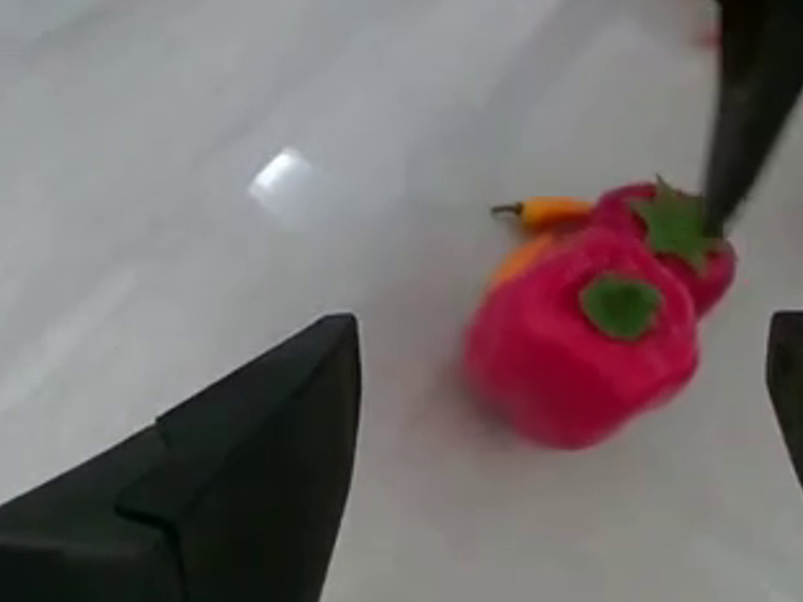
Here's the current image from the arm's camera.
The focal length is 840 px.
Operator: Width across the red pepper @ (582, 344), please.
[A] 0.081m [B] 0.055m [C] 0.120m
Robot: A
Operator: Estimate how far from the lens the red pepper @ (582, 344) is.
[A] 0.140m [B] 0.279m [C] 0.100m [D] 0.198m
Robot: B
